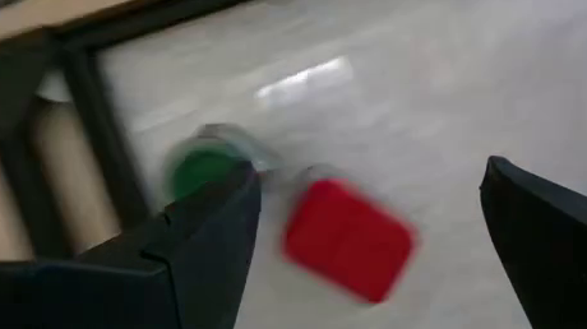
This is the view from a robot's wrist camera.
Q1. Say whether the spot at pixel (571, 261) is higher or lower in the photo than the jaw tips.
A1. The spot at pixel (571, 261) is lower in the photo.

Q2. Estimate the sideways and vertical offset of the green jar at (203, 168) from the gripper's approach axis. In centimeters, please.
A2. Move 6.6 cm left and 3.0 cm down.

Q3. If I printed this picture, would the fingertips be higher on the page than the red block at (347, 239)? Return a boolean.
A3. True.

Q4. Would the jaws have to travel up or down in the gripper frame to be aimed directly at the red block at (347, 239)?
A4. Move the gripper down.

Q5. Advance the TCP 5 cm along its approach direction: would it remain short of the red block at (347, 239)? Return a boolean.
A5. true

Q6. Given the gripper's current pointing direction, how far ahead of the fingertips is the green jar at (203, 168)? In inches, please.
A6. About 2.5 in along the axis.

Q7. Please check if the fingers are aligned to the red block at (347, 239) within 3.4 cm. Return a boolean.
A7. false

